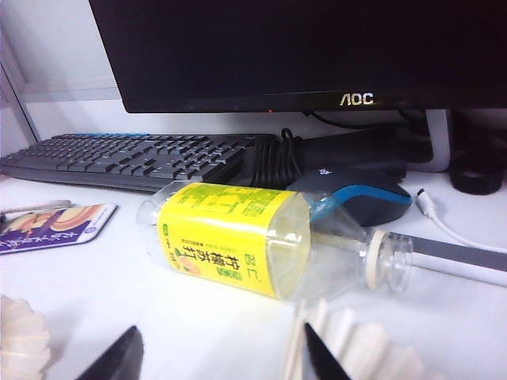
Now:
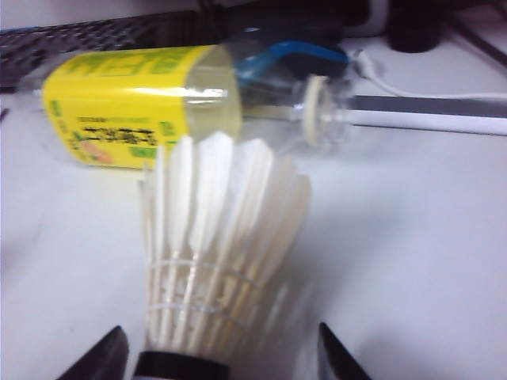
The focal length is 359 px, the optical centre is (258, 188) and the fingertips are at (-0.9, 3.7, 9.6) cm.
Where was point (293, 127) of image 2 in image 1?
[356, 268]
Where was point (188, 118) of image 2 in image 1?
[267, 254]
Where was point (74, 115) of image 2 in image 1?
[179, 236]
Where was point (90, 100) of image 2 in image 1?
[193, 227]
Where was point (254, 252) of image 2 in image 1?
out of view
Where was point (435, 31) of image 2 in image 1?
[497, 176]
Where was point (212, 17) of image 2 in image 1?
[292, 149]
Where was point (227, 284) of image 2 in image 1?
out of view
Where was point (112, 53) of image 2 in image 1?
[213, 188]
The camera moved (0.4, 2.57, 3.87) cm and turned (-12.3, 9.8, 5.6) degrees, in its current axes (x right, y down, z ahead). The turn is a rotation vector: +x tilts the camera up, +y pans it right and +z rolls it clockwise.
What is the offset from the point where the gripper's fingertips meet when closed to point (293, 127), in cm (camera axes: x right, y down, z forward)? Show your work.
Same point in image 1: (356, 268)
Lens distortion: small
Without the rotation = (356, 268) rotated by (12.3, -9.8, -5.6) degrees = (294, 182)
Parallax in y = 182 − 127 = 55 px
Pixels from centre = 182 − 188 = -6 px
Depth = (focal length × move down − pixels from centre × move ahead) / parallax = (359 × 2.57 − (-6) × 3.87) / 55 = (922.63 − (-23.22)) / 55 = 945.85 / 55 = 17.2 cm
Right of the camera = (x − centre x) × depth / focal length = (293 − 258) × 17.2 / 359 = 1.7 cm
Down from the camera = (y − centre y) × depth / focal length = (127 − 188) × 17.2 / 359 = -2.9 cm
Offset = (right, down, depth) − fingertips = (1.7, -2.9, 17.2) − (-0.9, 3.7, 9.6) = (2.6, -6.6, 7.6) cm
Between the fingers? no
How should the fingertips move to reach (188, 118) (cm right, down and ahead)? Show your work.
Same point in image 1: (267, 254)
Lens distortion: small
Without the rotation = (267, 254) rotated by (12.3, -9.8, -5.6) degrees = (208, 178)
Parallax in y = 178 − 118 = 60 px
Pixels from centre = 178 − 188 = -10 px
Depth = (focal length × move down − pixels from centre × move ahead) / parallax = (359 × 2.57 − (-10) × 3.87) / 60 = (922.63 − (-38.7)) / 60 = 961.33 / 60 = 16.0 cm
Right of the camera = (x − centre x) × depth / focal length = (188 − 258) × 16.0 / 359 = -3.1 cm
Down from the camera = (y − centre y) × depth / focal length = (118 − 188) × 16.0 / 359 = -3.1 cm
Offset = (right, down, depth) − fingertips = (-3.1, -3.1, 16.0) − (-0.9, 3.7, 9.6) = (-2.2, -6.8, 6.4) cm
Between the fingers? no
